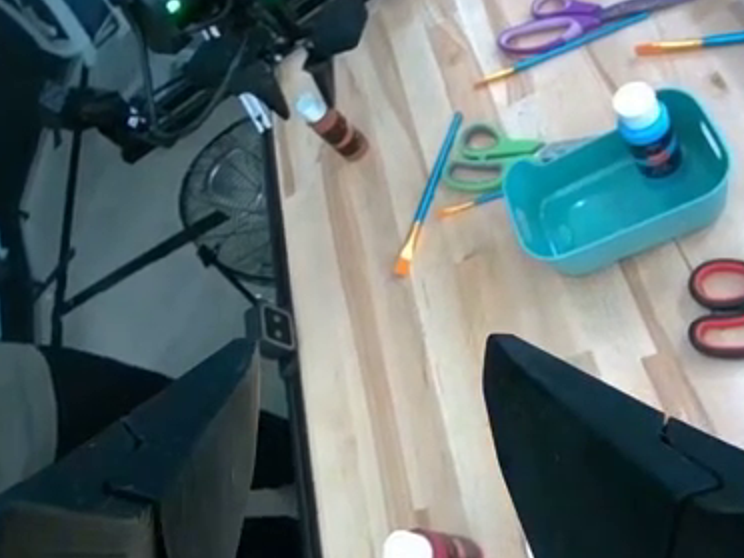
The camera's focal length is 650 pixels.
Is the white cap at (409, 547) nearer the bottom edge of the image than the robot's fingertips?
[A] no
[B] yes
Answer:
B
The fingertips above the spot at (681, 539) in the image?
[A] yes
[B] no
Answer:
A
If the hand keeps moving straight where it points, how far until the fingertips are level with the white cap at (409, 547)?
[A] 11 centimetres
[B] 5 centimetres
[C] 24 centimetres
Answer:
C
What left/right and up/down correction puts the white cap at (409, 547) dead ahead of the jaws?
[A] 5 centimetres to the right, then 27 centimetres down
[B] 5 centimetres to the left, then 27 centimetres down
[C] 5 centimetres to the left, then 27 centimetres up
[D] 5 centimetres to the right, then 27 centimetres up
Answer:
A
